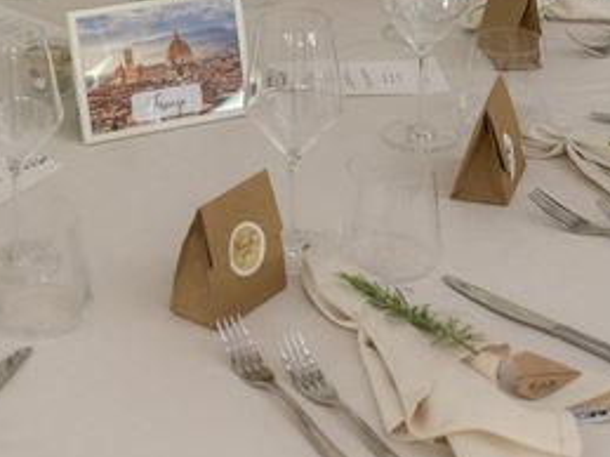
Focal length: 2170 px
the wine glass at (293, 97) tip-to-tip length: 19 cm
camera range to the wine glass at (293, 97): 157 cm
